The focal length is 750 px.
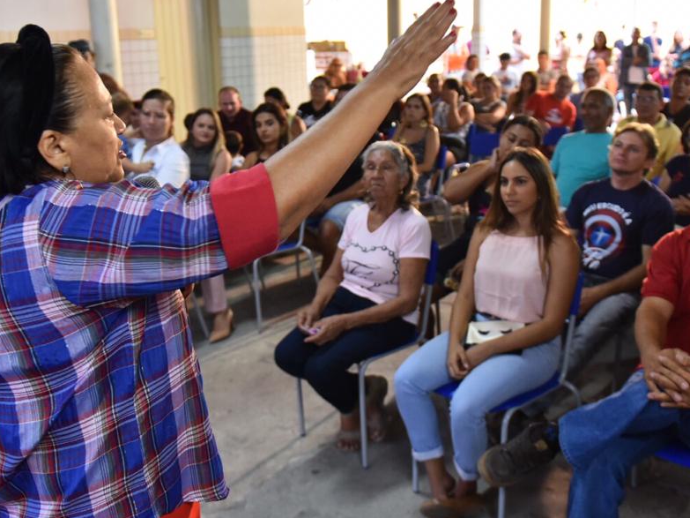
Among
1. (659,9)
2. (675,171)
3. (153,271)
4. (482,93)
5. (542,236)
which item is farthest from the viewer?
(659,9)

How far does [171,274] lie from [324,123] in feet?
0.86

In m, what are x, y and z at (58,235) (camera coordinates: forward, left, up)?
(0.92, 0.35, 0.03)

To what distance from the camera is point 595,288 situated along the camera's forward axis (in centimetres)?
342

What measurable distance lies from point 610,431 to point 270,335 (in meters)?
2.54

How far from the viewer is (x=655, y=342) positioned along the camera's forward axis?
96.4 inches

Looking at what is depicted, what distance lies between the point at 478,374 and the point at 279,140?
2.91 m

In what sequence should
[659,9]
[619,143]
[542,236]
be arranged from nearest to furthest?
[542,236] < [619,143] < [659,9]

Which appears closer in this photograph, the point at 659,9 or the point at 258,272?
the point at 258,272

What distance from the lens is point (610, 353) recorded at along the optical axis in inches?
165

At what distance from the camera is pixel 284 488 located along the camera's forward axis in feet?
9.90

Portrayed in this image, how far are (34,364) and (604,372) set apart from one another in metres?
3.43

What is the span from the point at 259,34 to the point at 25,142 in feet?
26.5

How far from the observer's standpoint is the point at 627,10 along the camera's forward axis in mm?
19843

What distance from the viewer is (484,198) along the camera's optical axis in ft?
14.5

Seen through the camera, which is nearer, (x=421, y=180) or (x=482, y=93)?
(x=421, y=180)

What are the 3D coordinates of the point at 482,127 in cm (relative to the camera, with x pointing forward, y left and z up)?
(654, -121, 115)

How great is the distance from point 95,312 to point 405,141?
16.4 ft

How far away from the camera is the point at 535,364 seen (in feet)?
9.12

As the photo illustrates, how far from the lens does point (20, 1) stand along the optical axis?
648 centimetres

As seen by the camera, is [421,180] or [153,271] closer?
[153,271]

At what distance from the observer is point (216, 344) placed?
443 centimetres

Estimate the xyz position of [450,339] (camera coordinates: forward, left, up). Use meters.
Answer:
(2.88, -0.40, -0.30)
